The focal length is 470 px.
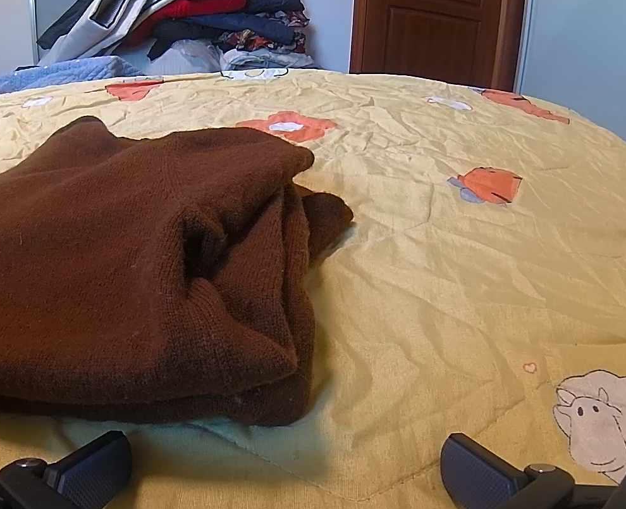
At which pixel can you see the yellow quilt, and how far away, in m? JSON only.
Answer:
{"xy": [484, 296], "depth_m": 0.207}

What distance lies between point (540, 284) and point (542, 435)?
0.098 meters

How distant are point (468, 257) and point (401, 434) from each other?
0.404 feet

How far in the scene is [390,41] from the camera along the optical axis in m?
2.201

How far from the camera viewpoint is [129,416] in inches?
5.27

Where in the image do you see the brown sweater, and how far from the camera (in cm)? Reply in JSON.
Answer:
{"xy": [92, 264], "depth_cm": 15.5}

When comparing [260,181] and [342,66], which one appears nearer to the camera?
[260,181]

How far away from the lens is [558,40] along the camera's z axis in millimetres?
1059

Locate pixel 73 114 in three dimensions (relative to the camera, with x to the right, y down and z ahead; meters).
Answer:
(-0.275, -0.173, 0.486)

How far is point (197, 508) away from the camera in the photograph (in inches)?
4.46

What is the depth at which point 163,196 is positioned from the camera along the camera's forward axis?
18.5 centimetres

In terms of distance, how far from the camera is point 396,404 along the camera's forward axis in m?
0.151

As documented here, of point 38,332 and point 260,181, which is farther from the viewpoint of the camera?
point 260,181

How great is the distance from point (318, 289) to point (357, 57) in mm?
2297

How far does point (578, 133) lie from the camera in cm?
52.8

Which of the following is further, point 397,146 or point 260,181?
point 397,146

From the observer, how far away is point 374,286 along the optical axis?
0.206 metres

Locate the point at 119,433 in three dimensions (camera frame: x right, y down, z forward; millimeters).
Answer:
(-56, 50, 120)

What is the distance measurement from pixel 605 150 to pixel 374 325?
46.9 centimetres
